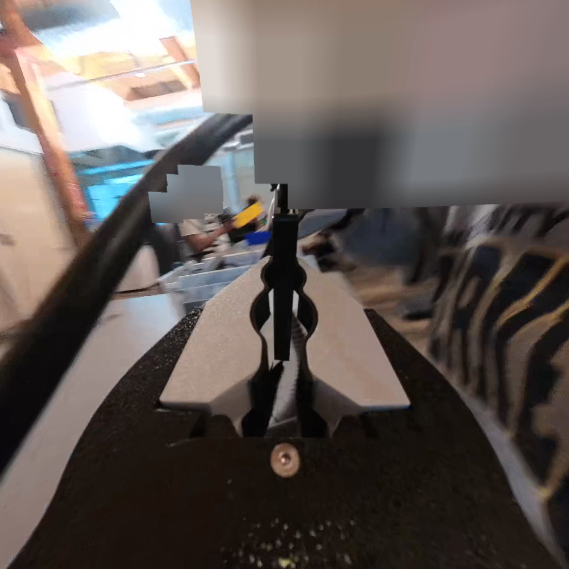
- I need the actual distance from the surface at [397, 373] to the surface at [441, 350], not the on-screen one. [cm]
- It comes to 23.6 centimeters.
- What's the spatial distance between the surface at [40, 7] and the surface at [23, 39] (cm)?
- Around 100.3 centimeters.
- Please compute the straight-line distance between the surface at [53, 515] and the surface at [527, 328]. [cm]
- They're about 22.8 centimeters apart.
- Depth-wise, the surface at [527, 328] or the surface at [441, 350]: which comes first?
- Looks like the surface at [527, 328].
- What's the camera's distance to the surface at [54, 379] (cm)?
- About 5.7 centimeters from the camera.
- For this photo, is the surface at [397, 373] or the surface at [40, 7] closer to the camera?
- Going with the surface at [397, 373].
